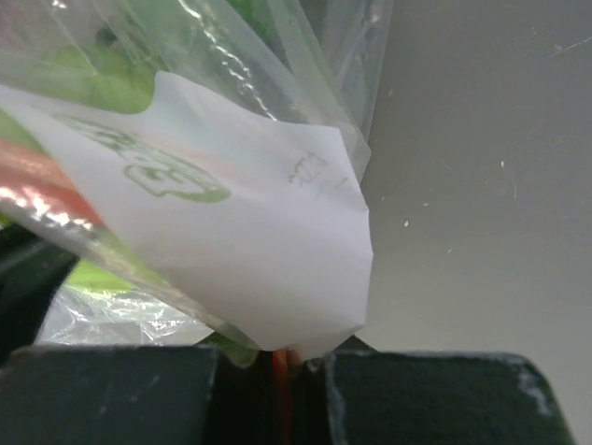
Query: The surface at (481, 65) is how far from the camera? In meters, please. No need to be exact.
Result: ~0.14m
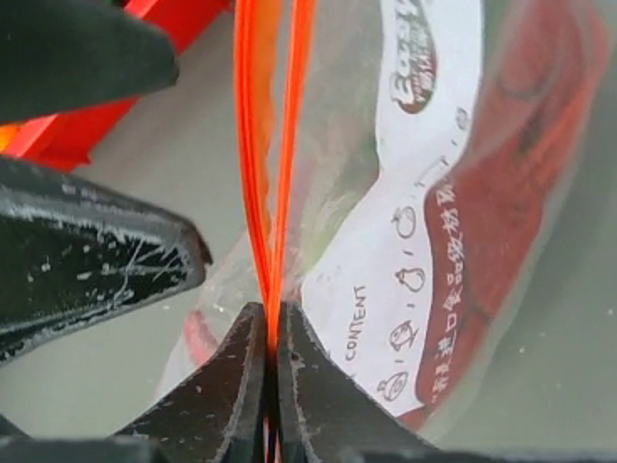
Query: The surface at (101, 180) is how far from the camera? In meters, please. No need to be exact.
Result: ~0.46m
